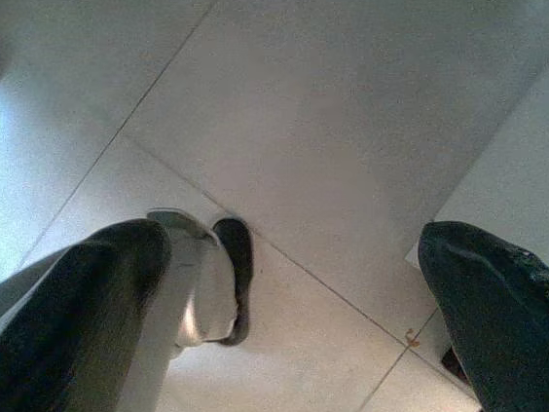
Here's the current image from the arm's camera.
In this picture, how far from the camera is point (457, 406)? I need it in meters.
0.592 m
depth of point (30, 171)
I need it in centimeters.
63.1 cm
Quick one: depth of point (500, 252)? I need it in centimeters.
7.2 cm
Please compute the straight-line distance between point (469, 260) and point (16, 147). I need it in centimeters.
72.3 cm
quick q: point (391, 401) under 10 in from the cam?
no
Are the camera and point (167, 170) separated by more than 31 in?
no
